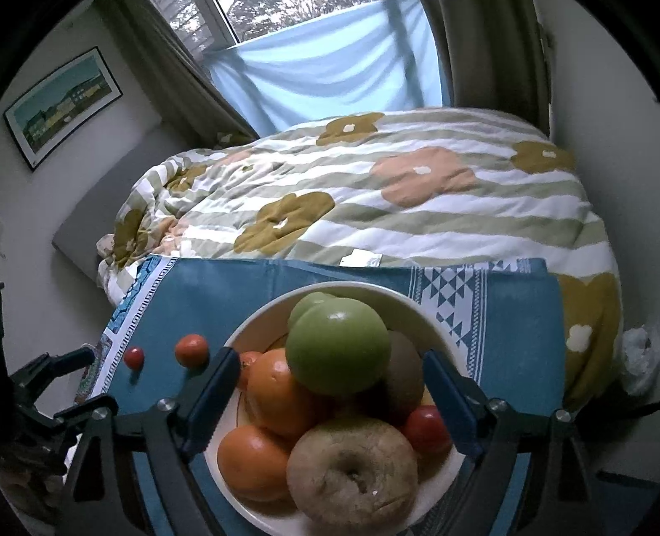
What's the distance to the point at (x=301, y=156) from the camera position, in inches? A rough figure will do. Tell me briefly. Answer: The point at (x=301, y=156) has a depth from the camera of 37 inches.
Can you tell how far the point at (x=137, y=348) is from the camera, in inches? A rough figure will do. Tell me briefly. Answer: Relative to the camera, the point at (x=137, y=348) sits at a depth of 11 inches.
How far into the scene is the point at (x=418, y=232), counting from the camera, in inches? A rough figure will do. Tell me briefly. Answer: The distance from the camera to the point at (x=418, y=232) is 21 inches.
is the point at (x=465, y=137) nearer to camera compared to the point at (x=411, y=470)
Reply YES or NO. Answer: NO
